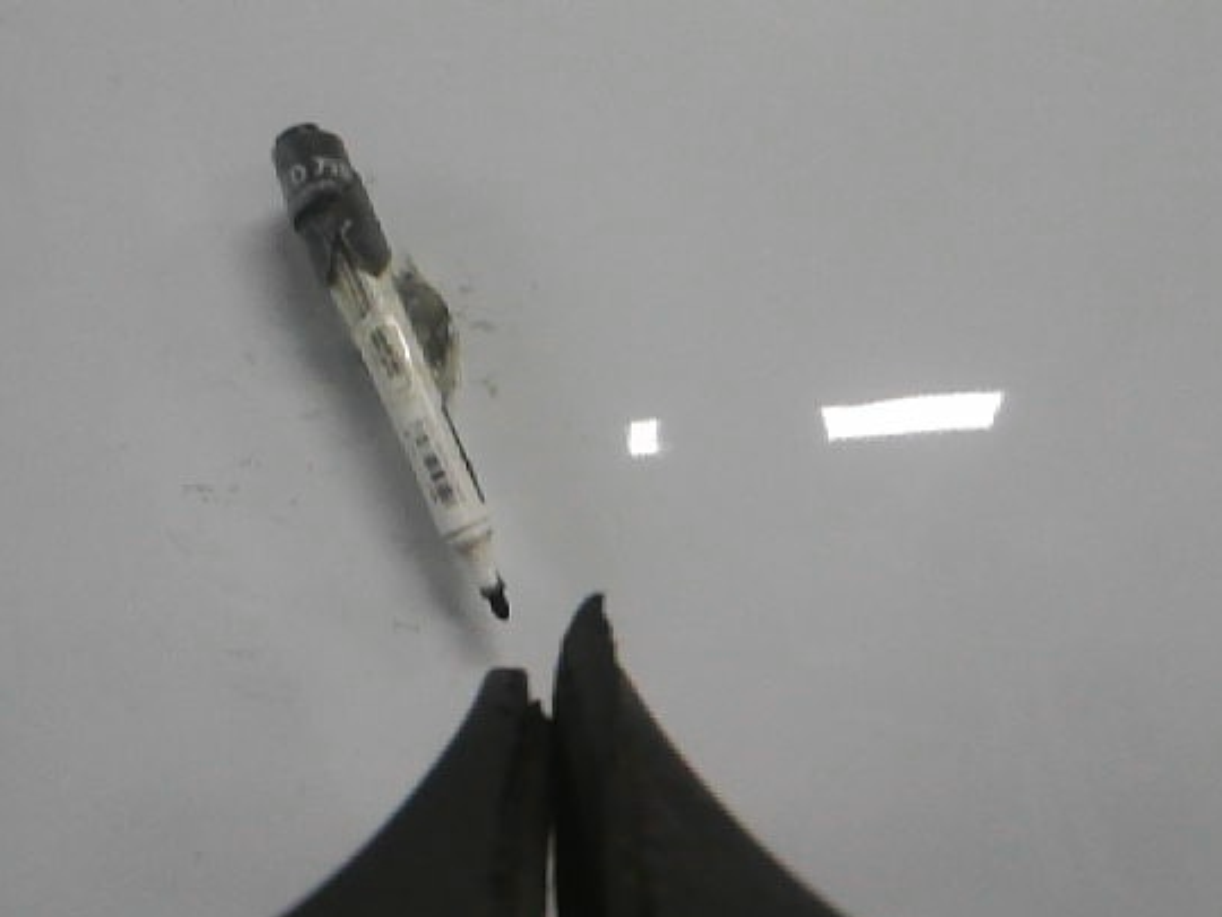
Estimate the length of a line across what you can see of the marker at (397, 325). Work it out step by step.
Real size ~ 11.4 cm
Opposite edges: (301, 125), (492, 523)
Size in pixels = sqrt((492 - 301)**2 + (523 - 125)**2) = 441 px
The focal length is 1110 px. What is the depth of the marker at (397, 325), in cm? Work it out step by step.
Distance = focal length * real size / size in pixels = 1110 * 11.4 / 441 = 28.7 cm
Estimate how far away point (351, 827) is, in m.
0.31
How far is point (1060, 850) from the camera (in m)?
0.32
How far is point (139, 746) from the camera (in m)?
0.31
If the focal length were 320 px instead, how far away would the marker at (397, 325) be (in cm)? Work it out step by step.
Distance = focal length * real size / size in pixels = 320 * 11.4 / 441 = 8.3 cm
